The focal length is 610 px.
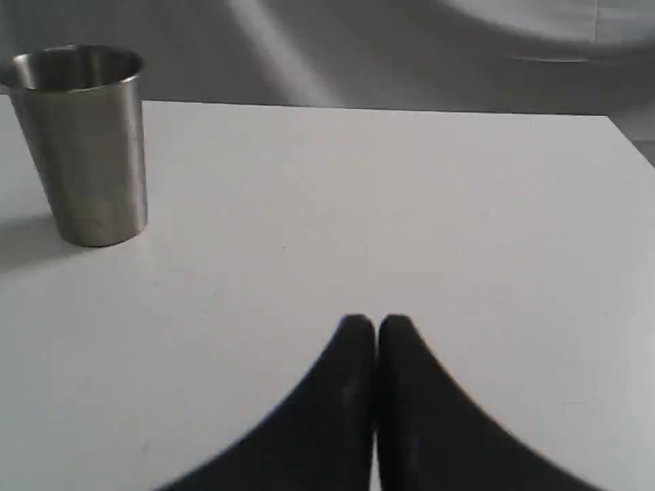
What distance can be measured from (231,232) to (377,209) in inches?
4.94

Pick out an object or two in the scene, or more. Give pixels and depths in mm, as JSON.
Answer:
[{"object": "cup", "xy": [84, 142], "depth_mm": 413}]

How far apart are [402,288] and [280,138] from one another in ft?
0.843

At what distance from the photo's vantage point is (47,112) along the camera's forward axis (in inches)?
15.44

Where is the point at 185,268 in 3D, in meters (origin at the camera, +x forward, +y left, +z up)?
(0.430, 0.097, -0.016)

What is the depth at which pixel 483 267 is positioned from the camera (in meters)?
0.456

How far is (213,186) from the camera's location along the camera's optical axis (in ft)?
1.728

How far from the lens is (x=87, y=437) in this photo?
1.025 ft

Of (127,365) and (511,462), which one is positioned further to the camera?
(127,365)

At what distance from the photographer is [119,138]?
0.423 m

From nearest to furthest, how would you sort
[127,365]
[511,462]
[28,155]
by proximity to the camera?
[511,462] < [127,365] < [28,155]

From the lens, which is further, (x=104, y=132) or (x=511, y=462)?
(x=104, y=132)

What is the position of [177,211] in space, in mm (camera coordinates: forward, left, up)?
(490, 118, 27)

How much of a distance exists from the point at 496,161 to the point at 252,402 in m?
0.388

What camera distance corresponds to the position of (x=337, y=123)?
0.665m

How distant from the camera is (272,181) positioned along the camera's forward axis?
1.779ft

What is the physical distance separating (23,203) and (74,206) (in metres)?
0.073

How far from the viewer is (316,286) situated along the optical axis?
42.4 centimetres
